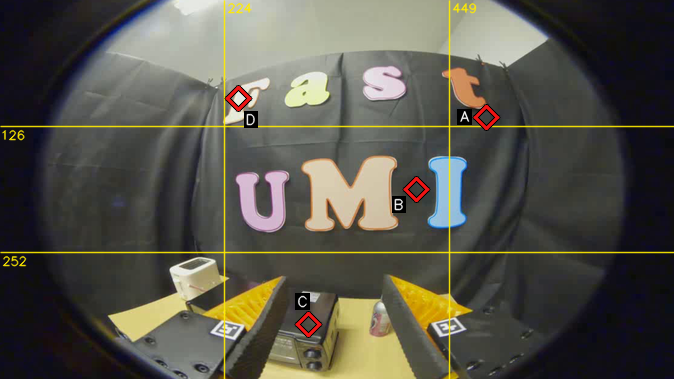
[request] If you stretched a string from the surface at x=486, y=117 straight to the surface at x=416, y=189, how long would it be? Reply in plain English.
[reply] distance from the surface at x=486, y=117 to the surface at x=416, y=189 is roughly 0.495m
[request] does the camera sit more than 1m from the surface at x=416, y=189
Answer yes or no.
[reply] No.
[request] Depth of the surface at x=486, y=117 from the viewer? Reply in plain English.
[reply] The z-distance from the camera to the surface at x=486, y=117 is 0.598m.
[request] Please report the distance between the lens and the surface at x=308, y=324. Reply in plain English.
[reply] The surface at x=308, y=324 is at a depth of 0.304m.
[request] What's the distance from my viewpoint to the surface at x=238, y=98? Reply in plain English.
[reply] The surface at x=238, y=98 appears at a camera distance of 0.901m.
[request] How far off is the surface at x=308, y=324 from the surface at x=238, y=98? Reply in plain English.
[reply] The distance from the surface at x=238, y=98 to the surface at x=308, y=324 is 1.179m.
